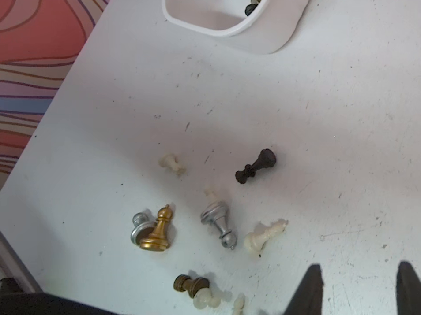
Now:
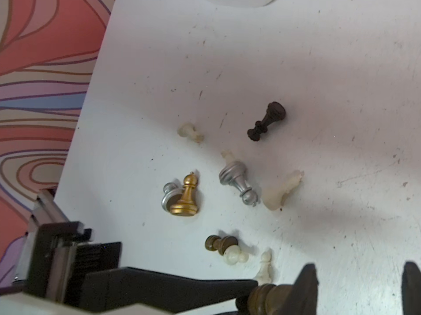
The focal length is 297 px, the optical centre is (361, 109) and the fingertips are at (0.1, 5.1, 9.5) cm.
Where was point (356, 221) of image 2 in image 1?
[335, 277]
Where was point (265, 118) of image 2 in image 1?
[255, 163]
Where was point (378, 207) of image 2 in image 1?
[357, 265]
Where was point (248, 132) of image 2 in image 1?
[236, 174]
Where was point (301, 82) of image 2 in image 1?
[295, 133]
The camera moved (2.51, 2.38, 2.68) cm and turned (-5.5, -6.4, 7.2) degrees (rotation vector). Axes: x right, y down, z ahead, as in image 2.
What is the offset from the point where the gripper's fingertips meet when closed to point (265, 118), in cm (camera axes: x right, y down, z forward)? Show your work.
Same point in image 1: (255, 163)
Lens distortion: small
Corrected for the turn = (255, 163) rotated by (5.5, 6.4, -7.2) degrees = (298, 143)
Shift in x = 298 - 265 = 33 px
Pixels from centre = 298 - 361 = -63 px
Depth = (focal length × move right - pixels from centre × move ahead) / shift = (297 × 2.51 - (-63) × 2.68) / 33 = (745.47 - (-168.84)) / 33 = 914.31 / 33 = 27.7 cm
Right of the camera = (x - centre x) × depth / focal length = (265 - 361) × 27.7 / 297 = -9.0 cm
Down from the camera = (y - centre y) × depth / focal length = (118 - 109) × 27.7 / 297 = 0.8 cm
Offset = (right, down, depth) - fingertips = (-9.0, 0.8, 27.7) - (0.1, 5.1, 9.5) = (-9.1, -4.3, 18.2) cm
Would closing now pinch that exact spot? no
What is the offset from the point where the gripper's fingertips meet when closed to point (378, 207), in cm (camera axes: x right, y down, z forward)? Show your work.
Same point in image 1: (357, 265)
Lens distortion: small
Corrected for the turn = (357, 265) rotated by (5.5, 6.4, -7.2) degrees = (407, 229)
Shift in x = 407 - 378 = 29 px
Pixels from centre = 407 - 361 = 46 px
Depth = (focal length × move right - pixels from centre × move ahead) / shift = (297 × 2.51 - 46 × 2.68) / 29 = (745.47 - 123.28) / 29 = 622.19 / 29 = 21.5 cm
Right of the camera ≈ 1.2 cm
Down from the camera ≈ 6.7 cm
Offset = (right, down, depth) - fingertips = (1.2, 6.7, 21.5) - (0.1, 5.1, 9.5) = (1.1, 1.6, 12.0) cm
Would closing now pinch that exact spot? no
